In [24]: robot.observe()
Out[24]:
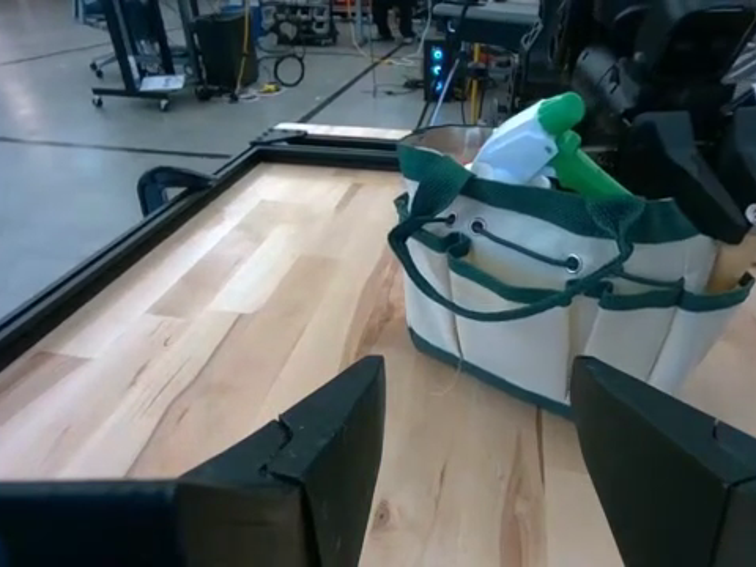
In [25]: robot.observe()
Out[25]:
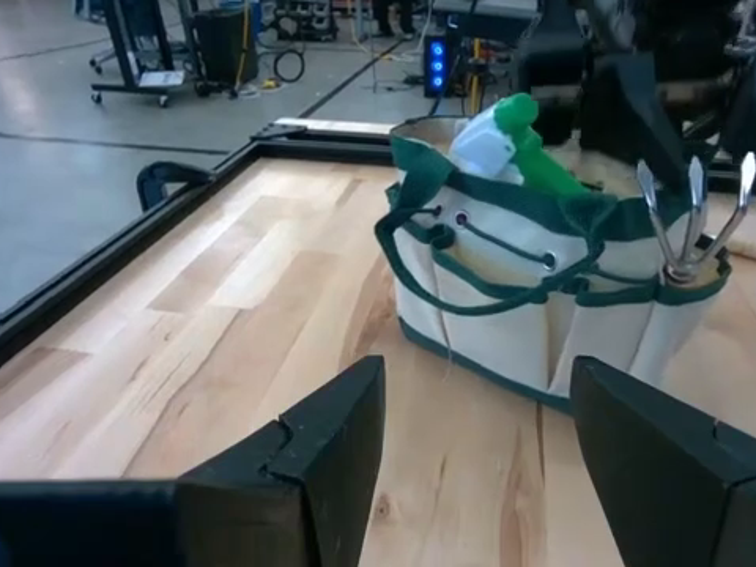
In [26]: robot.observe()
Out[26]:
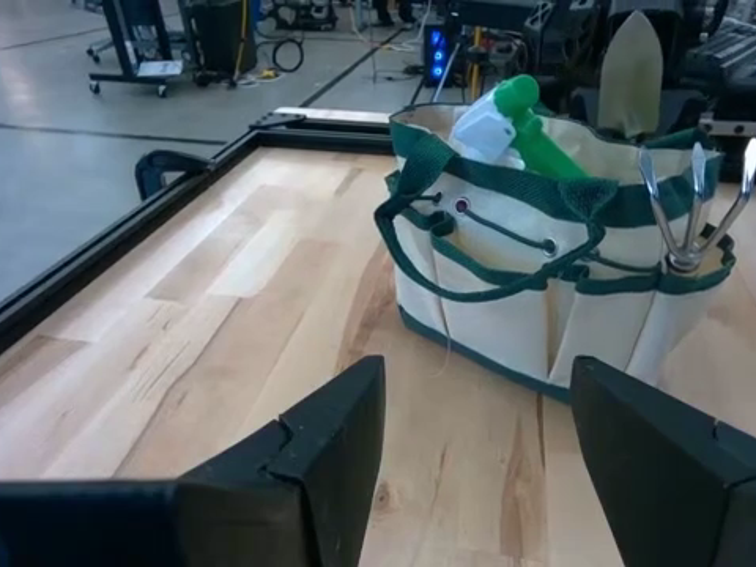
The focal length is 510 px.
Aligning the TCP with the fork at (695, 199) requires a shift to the right.
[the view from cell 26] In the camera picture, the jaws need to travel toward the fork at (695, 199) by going up.
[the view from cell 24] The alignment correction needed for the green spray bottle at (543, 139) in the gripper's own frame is 4 cm right and 4 cm up.
